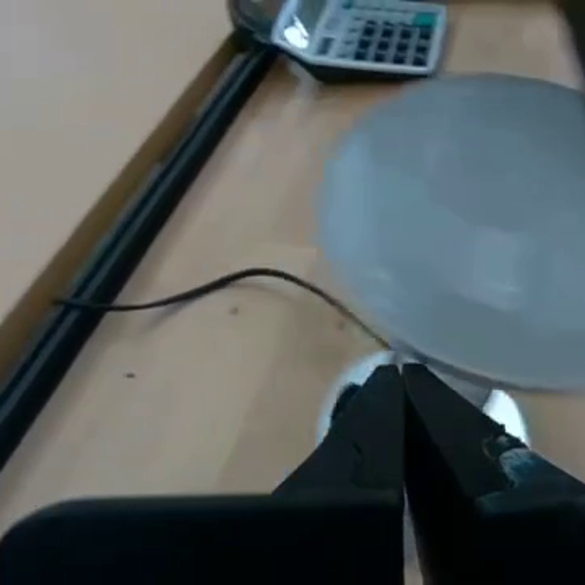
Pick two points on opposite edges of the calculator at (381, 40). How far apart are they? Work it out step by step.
True size ≈ 14.9 cm
Endpoints: (272, 40), (442, 40)
Size in pixels = 442 - 272 = 170 px
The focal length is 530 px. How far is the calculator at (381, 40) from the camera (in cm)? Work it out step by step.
Depth = focal length × true size / size in pixels = 530 × 14.9 / 170 = 46.5 cm
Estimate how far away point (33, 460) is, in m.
0.288
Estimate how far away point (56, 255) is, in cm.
38.4
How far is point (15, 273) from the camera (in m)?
0.379
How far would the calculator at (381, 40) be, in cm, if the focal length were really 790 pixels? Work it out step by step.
Depth = focal length × true size / size in pixels = 790 × 14.9 / 170 = 69.2 cm
